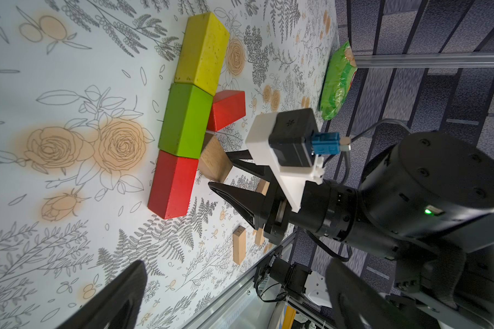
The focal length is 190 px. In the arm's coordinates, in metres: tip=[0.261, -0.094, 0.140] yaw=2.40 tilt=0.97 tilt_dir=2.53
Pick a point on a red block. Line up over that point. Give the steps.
Red block: at (173, 183)
Spot straight below the gripper: (116, 195)
Error right in the picture: about 0.036 m
Error up in the picture: about 0.005 m
Picture right, in the arm's axes = (cos(yaw), sin(yaw)) = (cos(2.40), sin(2.40)) = (-0.737, 0.675)
Picture up, in the arm's axes = (-sin(yaw), cos(yaw)) = (-0.675, -0.737)
Move = error right * picture right + error up * picture up = 0.036 * (-0.737, 0.675) + 0.005 * (-0.675, -0.737) = (-0.030, 0.021) m
New position = tip + move = (0.261, -0.094) + (-0.030, 0.021) = (0.231, -0.073) m
Distance to move = sqrt((-0.030)^2 + 0.021^2) = 0.037 m
Lined up already (within 0.02 m)? 0.037 >= 0.02, so no
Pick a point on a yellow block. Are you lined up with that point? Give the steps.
Yellow block: at (202, 56)
Spot straight below the gripper: (116, 195)
Error right in the picture: about 0.077 m
Error up in the picture: about 0.106 m
Picture right, in the arm's axes = (cos(yaw), sin(yaw)) = (cos(2.40), sin(2.40)) = (-0.737, 0.675)
Picture up, in the arm's axes = (-sin(yaw), cos(yaw)) = (-0.675, -0.737)
Move = error right * picture right + error up * picture up = 0.077 * (-0.737, 0.675) + 0.106 * (-0.675, -0.737) = (-0.128, -0.026) m
New position = tip + move = (0.261, -0.094) + (-0.128, -0.026) = (0.133, -0.120) m
Distance to move = sqrt((-0.128)^2 + (-0.026)^2) = 0.131 m
Lined up (within 0.02 m)? 0.131 >= 0.02, so no
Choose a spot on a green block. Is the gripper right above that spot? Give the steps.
Green block: at (189, 103)
Spot straight below the gripper: (116, 195)
Error right in the picture: about 0.060 m
Error up in the picture: about 0.070 m
Picture right, in the arm's axes = (cos(yaw), sin(yaw)) = (cos(2.40), sin(2.40)) = (-0.737, 0.675)
Picture up, in the arm's axes = (-sin(yaw), cos(yaw)) = (-0.675, -0.737)
Move = error right * picture right + error up * picture up = 0.060 * (-0.737, 0.675) + 0.070 * (-0.675, -0.737) = (-0.091, -0.011) m
New position = tip + move = (0.261, -0.094) + (-0.091, -0.011) = (0.170, -0.105) m
Distance to move = sqrt((-0.091)^2 + (-0.011)^2) = 0.092 m
Lined up (within 0.02 m)? 0.092 >= 0.02, so no
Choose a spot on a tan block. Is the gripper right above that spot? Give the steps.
Tan block: at (215, 166)
Spot straight below the gripper: (116, 195)
Error right in the picture: about 0.093 m
Error up in the picture: about 0.002 m
Picture right, in the arm's axes = (cos(yaw), sin(yaw)) = (cos(2.40), sin(2.40)) = (-0.737, 0.675)
Picture up, in the arm's axes = (-sin(yaw), cos(yaw)) = (-0.675, -0.737)
Move = error right * picture right + error up * picture up = 0.093 * (-0.737, 0.675) + 0.002 * (-0.675, -0.737) = (-0.070, 0.061) m
New position = tip + move = (0.261, -0.094) + (-0.070, 0.061) = (0.191, -0.033) m
Distance to move = sqrt((-0.070)^2 + 0.061^2) = 0.093 m
Lined up (within 0.02 m)? 0.093 >= 0.02, so no
